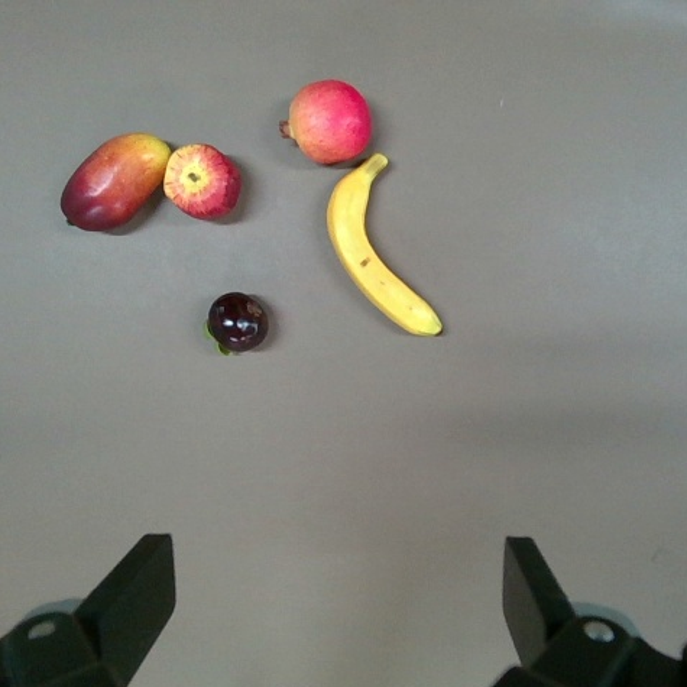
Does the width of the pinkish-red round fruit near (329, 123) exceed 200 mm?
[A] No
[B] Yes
[A]
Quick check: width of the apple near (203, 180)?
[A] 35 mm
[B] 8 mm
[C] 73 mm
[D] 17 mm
[C]
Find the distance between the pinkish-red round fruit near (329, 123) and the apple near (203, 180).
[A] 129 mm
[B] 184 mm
[A]
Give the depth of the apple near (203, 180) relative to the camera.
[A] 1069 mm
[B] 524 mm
[B]
